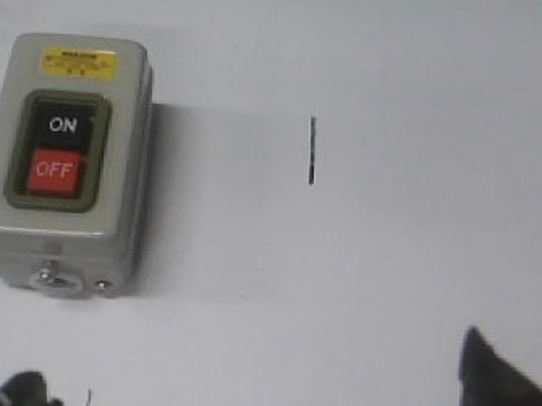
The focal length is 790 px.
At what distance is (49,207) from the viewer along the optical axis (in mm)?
288

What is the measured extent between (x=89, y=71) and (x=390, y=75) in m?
0.155

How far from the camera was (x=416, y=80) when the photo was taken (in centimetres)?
39.9

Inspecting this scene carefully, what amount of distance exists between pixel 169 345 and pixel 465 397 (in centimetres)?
22.4

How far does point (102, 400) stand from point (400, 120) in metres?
0.190

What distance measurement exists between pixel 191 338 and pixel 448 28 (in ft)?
0.699

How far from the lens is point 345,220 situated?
14.05 inches

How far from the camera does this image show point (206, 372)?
31.7cm

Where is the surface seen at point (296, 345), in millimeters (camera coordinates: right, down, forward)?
(11, 58, 326)

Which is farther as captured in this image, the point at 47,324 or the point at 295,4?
the point at 295,4

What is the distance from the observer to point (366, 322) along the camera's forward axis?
0.333 meters

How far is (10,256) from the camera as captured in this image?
30.1 cm

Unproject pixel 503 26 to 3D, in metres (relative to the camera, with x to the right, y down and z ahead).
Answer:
(0.121, -0.092, 0.420)

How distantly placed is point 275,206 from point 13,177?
118mm

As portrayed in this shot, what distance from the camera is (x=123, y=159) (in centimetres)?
30.3

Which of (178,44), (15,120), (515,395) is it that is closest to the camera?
(515,395)

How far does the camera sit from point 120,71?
1.059ft

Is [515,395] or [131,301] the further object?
[131,301]

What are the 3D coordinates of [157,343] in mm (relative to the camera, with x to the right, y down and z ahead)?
(-46, 57, 321)

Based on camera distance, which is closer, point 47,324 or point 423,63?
point 47,324

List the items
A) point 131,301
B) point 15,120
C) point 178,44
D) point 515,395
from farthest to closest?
point 178,44 > point 131,301 > point 15,120 > point 515,395

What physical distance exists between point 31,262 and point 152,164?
8.1cm

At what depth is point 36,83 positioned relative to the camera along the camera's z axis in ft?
1.039
